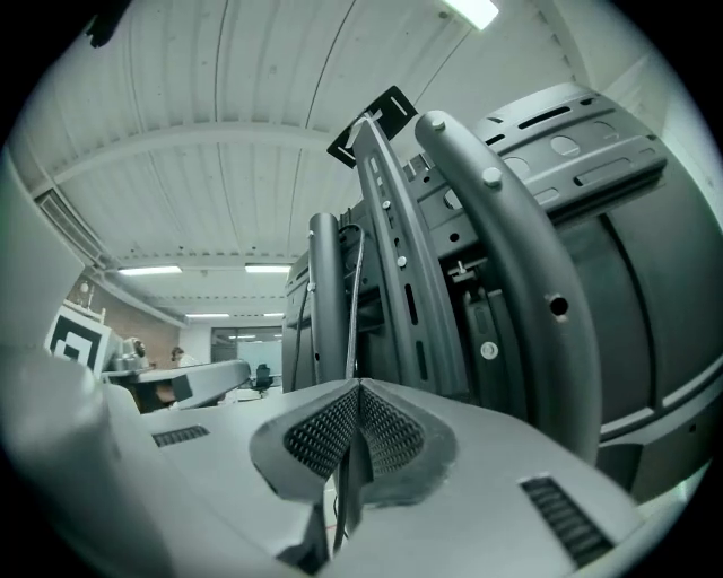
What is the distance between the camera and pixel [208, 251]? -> 6.2 ft.
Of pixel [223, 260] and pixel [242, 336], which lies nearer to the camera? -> Pixel [223, 260].
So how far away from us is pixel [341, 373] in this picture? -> 0.6 ft.
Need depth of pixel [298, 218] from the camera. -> 6.0 ft.
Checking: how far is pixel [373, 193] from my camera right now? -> 0.8 ft.
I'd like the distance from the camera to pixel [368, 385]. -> 0.3 ft.
